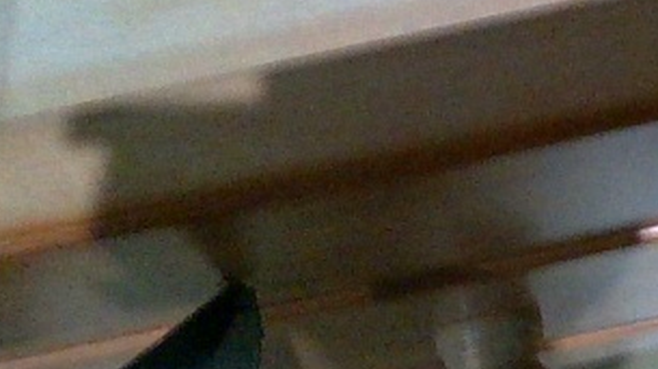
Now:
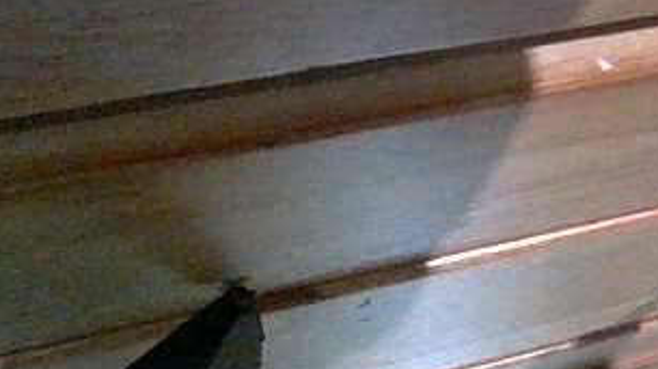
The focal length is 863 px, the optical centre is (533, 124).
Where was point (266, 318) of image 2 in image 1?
on the gripper
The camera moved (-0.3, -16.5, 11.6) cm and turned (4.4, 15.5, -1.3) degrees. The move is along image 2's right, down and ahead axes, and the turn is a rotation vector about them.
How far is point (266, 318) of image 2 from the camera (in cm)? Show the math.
Same point in image 1: it moves with the camera, so can't triangulate
Depth ~ 10.3 cm
